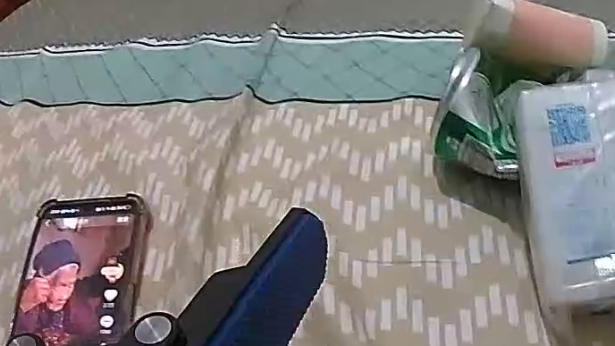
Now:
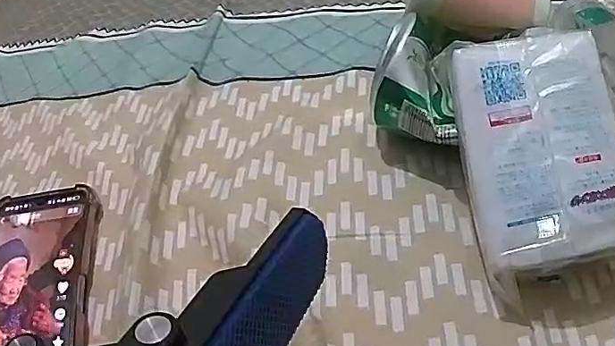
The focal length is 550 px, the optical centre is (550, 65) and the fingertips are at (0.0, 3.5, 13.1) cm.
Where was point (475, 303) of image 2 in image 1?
[528, 334]
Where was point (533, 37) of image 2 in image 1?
[597, 82]
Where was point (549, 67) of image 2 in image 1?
[613, 112]
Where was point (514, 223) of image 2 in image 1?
[574, 260]
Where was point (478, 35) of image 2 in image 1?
[538, 72]
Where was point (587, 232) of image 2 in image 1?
out of view
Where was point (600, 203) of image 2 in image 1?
out of view
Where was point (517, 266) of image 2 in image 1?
[574, 302]
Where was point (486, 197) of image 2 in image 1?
[548, 234]
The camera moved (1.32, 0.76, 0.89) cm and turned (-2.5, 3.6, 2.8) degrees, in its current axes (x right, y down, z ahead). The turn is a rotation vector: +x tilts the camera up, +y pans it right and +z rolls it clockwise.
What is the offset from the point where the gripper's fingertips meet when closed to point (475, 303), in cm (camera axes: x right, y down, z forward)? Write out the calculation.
Same point in image 1: (528, 334)
Lens distortion: too large to triangulate
Estimated depth ~ 21.0 cm
Right of the camera ~ -3.1 cm
Down from the camera ~ 9.8 cm
From the fingertips = (right, down, depth) - fingertips = (-3.1, 9.8, 21.0) - (0.0, 3.5, 13.1) = (-3.1, 6.3, 7.9) cm
Is that point where the fingertips would close? no
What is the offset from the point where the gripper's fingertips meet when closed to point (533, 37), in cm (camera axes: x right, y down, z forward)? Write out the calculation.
Same point in image 1: (597, 82)
Lens distortion: small
With the camera's turn undone = (597, 82) rotated by (2.5, -3.6, -2.8) degrees = (563, 57)
Shift in x = 563 - 533 = 30 px
Pixels from centre = 563 - 550 = 13 px
Depth = (focal length * move right - pixels from centre * move ahead) / shift = (550 * 1.32 - 13 * 0.89) / 30 = (726 - 11.57) / 30 = 714.43 / 30 = 23.8 cm
Right of the camera = (x - centre x) * depth / focal length = (533 - 550) * 23.8 / 550 = -0.7 cm
Down from the camera = (y - centre y) * depth / focal length = (37 - 65) * 23.8 / 550 = -1.2 cm
From the fingertips = (right, down, depth) - fingertips = (-0.7, -1.2, 23.8) - (0.0, 3.5, 13.1) = (-0.7, -4.7, 10.7) cm
Is that point where the fingertips would close? no
